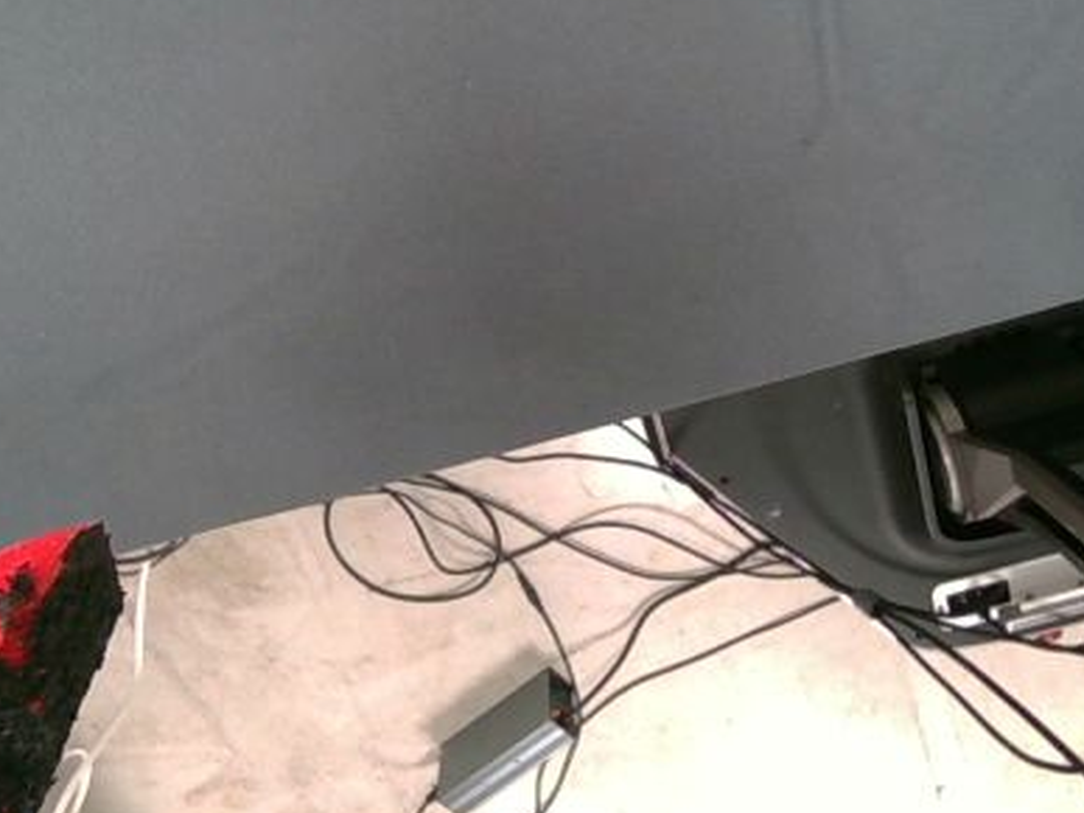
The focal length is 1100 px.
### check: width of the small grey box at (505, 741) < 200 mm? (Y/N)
Y.

